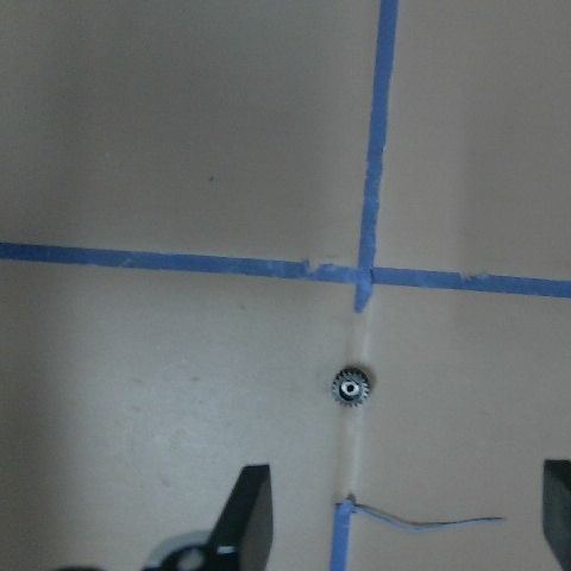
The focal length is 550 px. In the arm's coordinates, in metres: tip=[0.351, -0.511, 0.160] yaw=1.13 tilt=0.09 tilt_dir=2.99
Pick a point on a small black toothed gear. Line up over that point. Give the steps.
Small black toothed gear: at (352, 387)
Going straight down, the gripper lands at: (392, 375)
Error right in the image: about -0.023 m
Error up in the image: about -0.007 m
Image right, in the arm's axes = (cos(yaw), sin(yaw)) = (cos(1.13), sin(1.13)) = (0.427, 0.904)
Image up, in the arm's axes = (-sin(yaw), cos(yaw)) = (-0.904, 0.427)
Move = error right * image right + error up * image up = -0.023 * (0.427, 0.904) + (-0.007) * (-0.904, 0.427) = (-0.003, -0.024) m
Goal = tip + move = (0.351, -0.511) + (-0.003, -0.024) = (0.348, -0.535) m
Distance to move = sqrt((-0.003)^2 + (-0.024)^2) = 0.024 m
Lined up before moving (within 0.02 m)? 0.024 >= 0.02, so no
